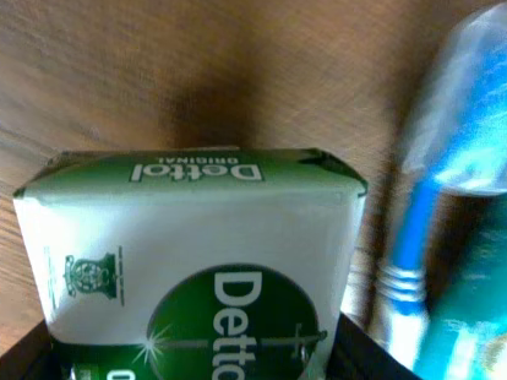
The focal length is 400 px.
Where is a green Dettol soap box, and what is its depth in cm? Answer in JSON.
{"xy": [190, 243], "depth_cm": 5.7}
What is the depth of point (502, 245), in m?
0.10
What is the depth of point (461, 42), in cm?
8.4
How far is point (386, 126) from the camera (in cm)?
9.9
